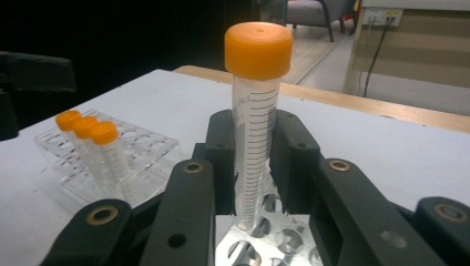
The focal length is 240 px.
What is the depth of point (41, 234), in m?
0.26
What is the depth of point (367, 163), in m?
0.32
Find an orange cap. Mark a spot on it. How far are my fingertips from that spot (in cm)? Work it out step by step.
Where the fingertips would meet: pixel (253, 147), depth ≈ 11.2 cm
Orange cap: pixel (258, 41), depth ≈ 6.2 cm
Forward = object depth - fingertip depth = 6.2 - 11.2 = -5.0 cm
Right of the fingertips ≈ -0.3 cm
Down from the fingertips ≈ -3.0 cm
Total distance = sqrt(forward^2 + right^2 + down^2) = sqrt((-5.0)^2 + (-0.3)^2 + (-3.0)^2) = 5.8 cm
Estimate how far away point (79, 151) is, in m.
0.23
